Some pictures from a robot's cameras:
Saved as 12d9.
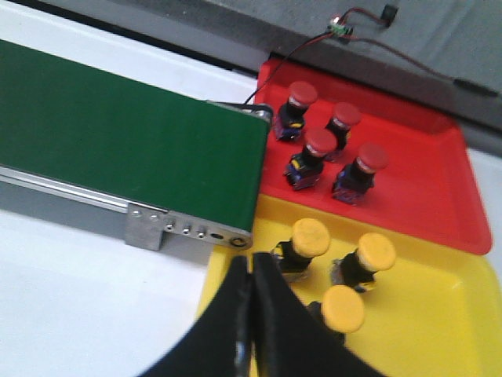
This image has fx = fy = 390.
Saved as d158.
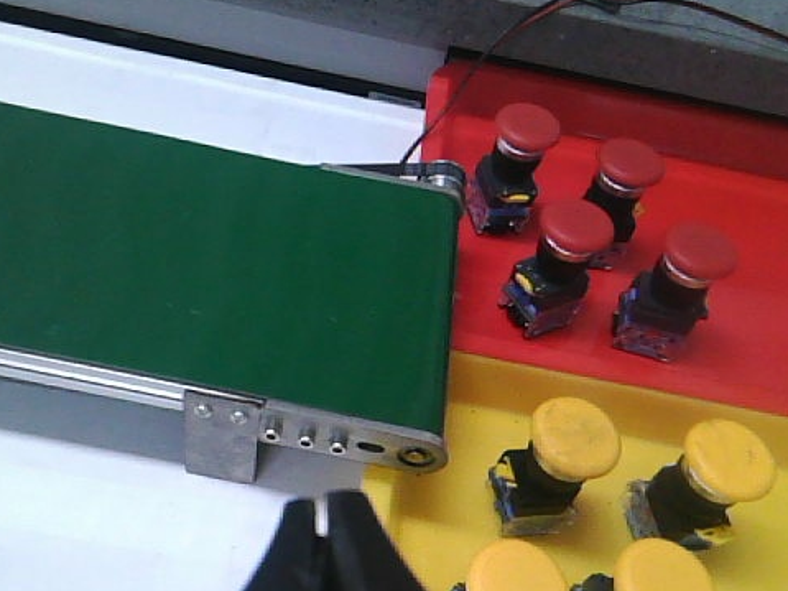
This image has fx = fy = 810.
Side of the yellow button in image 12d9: right.
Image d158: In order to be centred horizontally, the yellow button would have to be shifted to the left.
